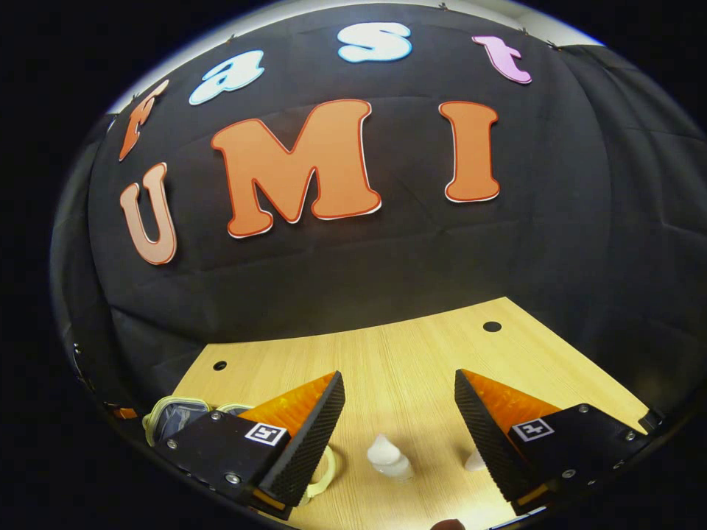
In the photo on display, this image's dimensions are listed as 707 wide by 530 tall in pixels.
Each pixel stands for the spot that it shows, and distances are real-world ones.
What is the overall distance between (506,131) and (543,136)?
0.155m

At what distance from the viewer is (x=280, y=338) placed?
663 mm

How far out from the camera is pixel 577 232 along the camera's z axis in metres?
0.451

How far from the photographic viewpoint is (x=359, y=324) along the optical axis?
654 mm

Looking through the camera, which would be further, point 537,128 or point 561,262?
point 561,262

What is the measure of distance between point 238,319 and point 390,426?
1.696 ft

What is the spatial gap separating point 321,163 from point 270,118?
0.171 m

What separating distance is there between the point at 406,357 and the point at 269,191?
0.533 meters

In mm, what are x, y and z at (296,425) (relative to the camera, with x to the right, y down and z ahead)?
(-30, 82, 83)

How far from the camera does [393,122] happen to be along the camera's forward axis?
1.341 ft

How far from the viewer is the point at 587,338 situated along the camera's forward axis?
46.6cm

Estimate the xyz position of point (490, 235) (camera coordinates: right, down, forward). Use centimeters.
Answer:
(35.4, -9.0, 54.2)

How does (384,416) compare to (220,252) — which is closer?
(384,416)

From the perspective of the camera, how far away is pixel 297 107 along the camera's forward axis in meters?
0.381

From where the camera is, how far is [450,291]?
617 millimetres

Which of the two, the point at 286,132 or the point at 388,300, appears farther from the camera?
the point at 388,300

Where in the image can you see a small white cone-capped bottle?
(385, 456)

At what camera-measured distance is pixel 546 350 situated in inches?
15.30
